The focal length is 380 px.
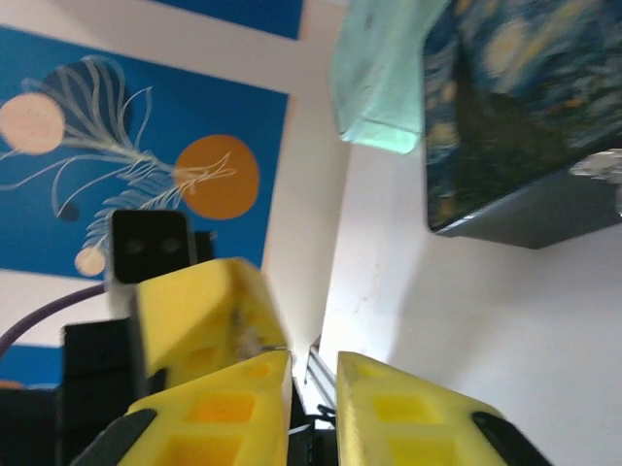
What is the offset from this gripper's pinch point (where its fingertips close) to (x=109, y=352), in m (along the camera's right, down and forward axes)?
(-0.088, 0.019, 0.071)

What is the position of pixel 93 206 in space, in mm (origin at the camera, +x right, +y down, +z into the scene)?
(-388, -48, 684)

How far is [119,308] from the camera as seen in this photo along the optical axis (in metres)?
0.20

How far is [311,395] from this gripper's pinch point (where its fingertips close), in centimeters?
69.6

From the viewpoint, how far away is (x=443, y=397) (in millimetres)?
69

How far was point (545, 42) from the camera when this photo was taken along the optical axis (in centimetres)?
18.5

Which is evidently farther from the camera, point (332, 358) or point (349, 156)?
point (349, 156)

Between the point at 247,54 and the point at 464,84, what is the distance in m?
0.59

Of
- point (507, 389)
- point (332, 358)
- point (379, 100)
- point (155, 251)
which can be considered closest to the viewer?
point (155, 251)

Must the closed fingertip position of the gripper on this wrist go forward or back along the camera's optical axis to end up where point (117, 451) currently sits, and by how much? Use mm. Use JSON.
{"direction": "back", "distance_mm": 40}

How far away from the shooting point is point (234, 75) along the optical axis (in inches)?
28.77

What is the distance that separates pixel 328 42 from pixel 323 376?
2.121ft

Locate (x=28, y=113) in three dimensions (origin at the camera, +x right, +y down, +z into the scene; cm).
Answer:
(-48.9, -20.9, 65.8)

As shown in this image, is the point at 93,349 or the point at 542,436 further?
the point at 542,436

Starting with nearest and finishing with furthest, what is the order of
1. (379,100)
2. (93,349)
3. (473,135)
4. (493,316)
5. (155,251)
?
(93,349)
(155,251)
(473,135)
(493,316)
(379,100)

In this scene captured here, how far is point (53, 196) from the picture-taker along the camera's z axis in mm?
669

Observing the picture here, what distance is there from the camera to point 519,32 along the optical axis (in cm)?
20.4

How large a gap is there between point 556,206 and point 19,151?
2.594 feet

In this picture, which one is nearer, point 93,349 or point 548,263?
point 93,349

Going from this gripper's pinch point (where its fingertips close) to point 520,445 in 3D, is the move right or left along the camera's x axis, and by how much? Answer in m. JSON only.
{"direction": "right", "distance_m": 0.030}

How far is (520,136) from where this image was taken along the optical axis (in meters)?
0.19

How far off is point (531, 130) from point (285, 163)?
0.60 meters

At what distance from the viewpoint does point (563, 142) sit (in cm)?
16.7

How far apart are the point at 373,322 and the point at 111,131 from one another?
1.861 feet

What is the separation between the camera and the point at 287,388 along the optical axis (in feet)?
0.27

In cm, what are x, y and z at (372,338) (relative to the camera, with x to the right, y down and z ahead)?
(8.6, 14.2, 51.5)

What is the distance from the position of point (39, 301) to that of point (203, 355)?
70.6cm
